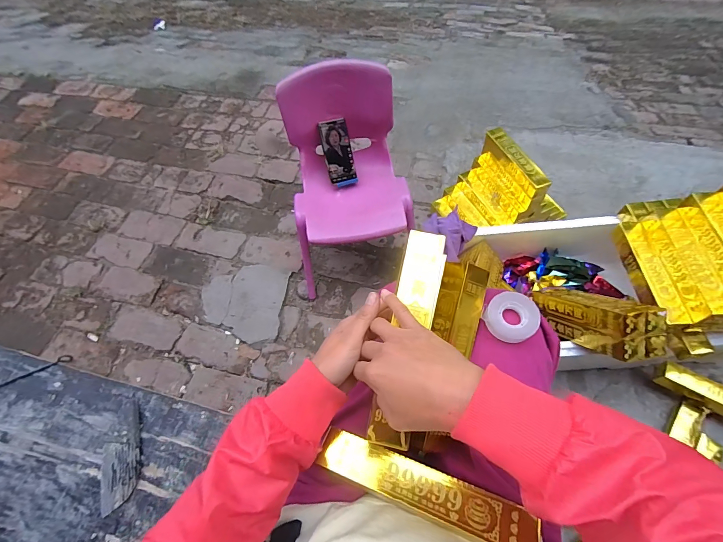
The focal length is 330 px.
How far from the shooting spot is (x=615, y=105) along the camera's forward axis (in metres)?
1.280

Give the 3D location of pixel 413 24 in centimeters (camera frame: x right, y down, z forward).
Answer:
(29.8, -142.9, 189.6)

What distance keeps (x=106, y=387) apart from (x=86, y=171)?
2.992 feet

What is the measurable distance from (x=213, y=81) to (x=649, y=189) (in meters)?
1.763

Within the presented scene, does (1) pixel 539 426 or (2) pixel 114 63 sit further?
(2) pixel 114 63

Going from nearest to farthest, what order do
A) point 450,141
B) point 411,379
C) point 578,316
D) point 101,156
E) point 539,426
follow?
point 539,426
point 411,379
point 578,316
point 450,141
point 101,156

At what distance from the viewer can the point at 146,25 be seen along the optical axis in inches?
75.88

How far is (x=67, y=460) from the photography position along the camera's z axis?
2.665ft

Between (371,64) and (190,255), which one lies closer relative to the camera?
(371,64)

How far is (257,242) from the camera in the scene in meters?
1.121

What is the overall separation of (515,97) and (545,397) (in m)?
1.454

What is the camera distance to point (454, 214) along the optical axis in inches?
32.22

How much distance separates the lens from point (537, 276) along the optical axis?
830 mm

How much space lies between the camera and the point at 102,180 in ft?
4.193

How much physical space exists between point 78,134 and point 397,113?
54.41 inches

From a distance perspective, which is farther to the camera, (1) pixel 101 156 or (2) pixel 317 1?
(2) pixel 317 1

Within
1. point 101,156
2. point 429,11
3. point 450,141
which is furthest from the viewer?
point 429,11

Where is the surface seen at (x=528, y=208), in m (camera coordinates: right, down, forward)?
(0.425, -0.161, 0.835)

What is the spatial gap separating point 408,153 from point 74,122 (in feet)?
4.882

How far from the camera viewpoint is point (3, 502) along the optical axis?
771mm

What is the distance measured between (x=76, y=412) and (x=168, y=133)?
1.064m

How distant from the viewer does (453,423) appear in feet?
0.806

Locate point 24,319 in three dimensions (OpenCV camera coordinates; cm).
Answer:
(-105.7, 15.4, 102.9)
